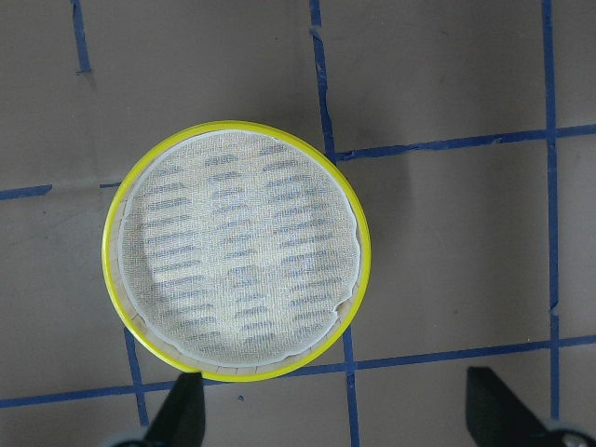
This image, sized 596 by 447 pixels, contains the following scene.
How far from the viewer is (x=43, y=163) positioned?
46.1cm

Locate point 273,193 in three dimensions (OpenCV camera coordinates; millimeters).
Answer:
(-24, -27, 384)

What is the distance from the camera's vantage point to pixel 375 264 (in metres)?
0.480

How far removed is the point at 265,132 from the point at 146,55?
0.611 feet

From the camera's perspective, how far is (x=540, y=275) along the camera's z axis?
484mm

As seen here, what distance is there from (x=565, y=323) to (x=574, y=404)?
103 mm

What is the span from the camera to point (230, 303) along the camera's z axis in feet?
1.313

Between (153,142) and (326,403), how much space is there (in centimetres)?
35.2

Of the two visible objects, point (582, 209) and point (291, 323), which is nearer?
point (291, 323)

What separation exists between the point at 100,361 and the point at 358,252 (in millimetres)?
333

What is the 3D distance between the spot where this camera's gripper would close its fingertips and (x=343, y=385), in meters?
0.367

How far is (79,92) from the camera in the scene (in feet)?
1.476

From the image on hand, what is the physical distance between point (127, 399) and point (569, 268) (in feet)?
1.724

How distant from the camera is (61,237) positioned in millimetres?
473

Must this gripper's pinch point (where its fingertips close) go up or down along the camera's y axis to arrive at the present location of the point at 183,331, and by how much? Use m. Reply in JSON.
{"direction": "down", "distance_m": 0.042}

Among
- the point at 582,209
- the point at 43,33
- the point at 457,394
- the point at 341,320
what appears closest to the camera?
the point at 341,320

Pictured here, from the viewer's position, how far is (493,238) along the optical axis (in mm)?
477

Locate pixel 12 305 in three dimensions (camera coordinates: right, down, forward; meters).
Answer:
(-0.323, 0.093, 0.484)

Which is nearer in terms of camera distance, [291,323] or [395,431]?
[291,323]

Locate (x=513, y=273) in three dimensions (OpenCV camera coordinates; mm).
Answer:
(238, 56, 483)

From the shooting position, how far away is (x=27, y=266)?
0.478 meters

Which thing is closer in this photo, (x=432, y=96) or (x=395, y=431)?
(x=432, y=96)

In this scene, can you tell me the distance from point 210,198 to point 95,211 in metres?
0.166

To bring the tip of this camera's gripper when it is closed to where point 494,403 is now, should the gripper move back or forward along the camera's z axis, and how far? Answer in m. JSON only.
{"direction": "back", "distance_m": 0.035}

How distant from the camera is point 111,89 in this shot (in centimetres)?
45.0

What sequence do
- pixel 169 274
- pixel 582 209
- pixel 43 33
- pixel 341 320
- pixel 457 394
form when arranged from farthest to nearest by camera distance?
pixel 457 394
pixel 582 209
pixel 43 33
pixel 169 274
pixel 341 320

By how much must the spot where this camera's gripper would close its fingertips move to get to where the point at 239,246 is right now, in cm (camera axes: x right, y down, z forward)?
(-6.6, -3.7, 23.3)
